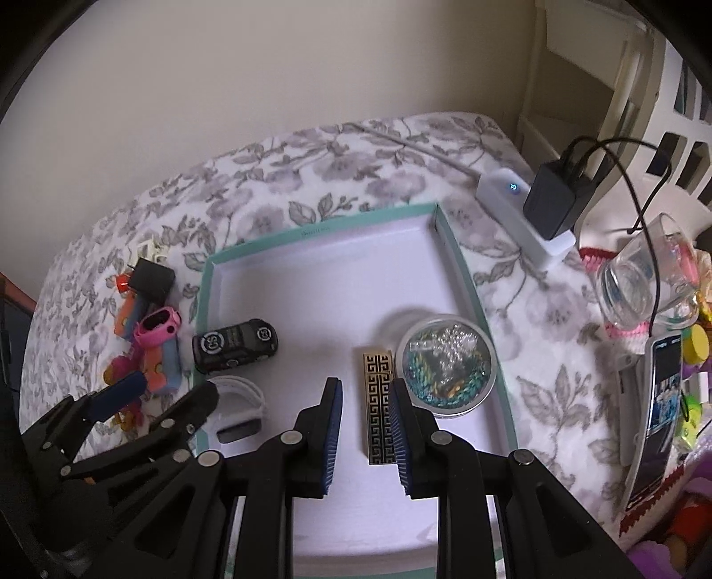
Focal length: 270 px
(1) Which is at less depth: the surface at (x=430, y=533) or the surface at (x=441, y=196)? Reply in plain English.
Solution: Looking at the surface at (x=430, y=533) and the surface at (x=441, y=196), the camera sits closer to the surface at (x=430, y=533).
(2) By what amount is the surface at (x=258, y=184) deeper than the surface at (x=209, y=273)? Reply in plain English.
Solution: The difference in camera distance, the surface at (x=258, y=184) minus the surface at (x=209, y=273), is 7.8 cm.
(3) How far is the surface at (x=143, y=203) beyond the surface at (x=314, y=387) as seen from the camera? Reply in plain English.
Solution: The distance from the camera to the surface at (x=143, y=203) exceeds that to the surface at (x=314, y=387) by 16.7 cm.
(4) The surface at (x=442, y=182): less than 60 cm from camera?
Solution: Yes
(5) Straight-line distance, the surface at (x=314, y=387) to the surface at (x=430, y=533)? Reply in plain English.
Solution: The vector from the surface at (x=314, y=387) to the surface at (x=430, y=533) has a length of 14.5 cm.
(6) Please estimate how far the surface at (x=209, y=273) lies from the surface at (x=258, y=184). Reply in plain English.
Solution: The surface at (x=209, y=273) and the surface at (x=258, y=184) are 15.3 cm apart.
